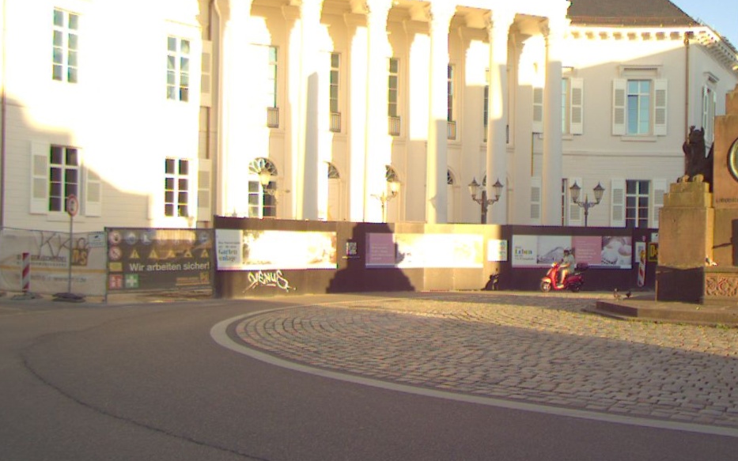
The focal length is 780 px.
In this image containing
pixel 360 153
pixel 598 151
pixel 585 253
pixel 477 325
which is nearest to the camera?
pixel 477 325

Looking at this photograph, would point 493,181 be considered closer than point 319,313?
No

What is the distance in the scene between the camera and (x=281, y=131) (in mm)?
36914

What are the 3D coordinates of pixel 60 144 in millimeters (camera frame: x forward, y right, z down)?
(32735, -12425, -3340)

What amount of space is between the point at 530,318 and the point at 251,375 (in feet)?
22.2

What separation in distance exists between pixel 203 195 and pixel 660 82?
964 inches

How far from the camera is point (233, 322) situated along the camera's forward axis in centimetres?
1429

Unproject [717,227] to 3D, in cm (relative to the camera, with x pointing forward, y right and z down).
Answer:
(1498, 693, -6)

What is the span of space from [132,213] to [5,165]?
18.2 ft

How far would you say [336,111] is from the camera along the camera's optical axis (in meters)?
37.8

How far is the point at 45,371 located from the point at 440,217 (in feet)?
90.1

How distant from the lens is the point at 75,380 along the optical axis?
814cm

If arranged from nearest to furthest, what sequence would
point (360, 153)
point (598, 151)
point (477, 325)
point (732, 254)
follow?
point (477, 325)
point (732, 254)
point (360, 153)
point (598, 151)

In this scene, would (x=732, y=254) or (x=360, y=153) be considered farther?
(x=360, y=153)

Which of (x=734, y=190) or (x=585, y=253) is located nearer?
(x=734, y=190)

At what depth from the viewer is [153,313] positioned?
16838 millimetres

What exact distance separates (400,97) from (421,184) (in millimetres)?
4275

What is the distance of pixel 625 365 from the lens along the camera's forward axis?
335 inches

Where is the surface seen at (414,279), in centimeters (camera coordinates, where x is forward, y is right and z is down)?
(3001, 181, 183)

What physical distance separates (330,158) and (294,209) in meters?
4.94

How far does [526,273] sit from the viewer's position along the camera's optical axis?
31.4m

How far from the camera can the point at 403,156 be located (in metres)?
38.6

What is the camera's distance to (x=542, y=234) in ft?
103
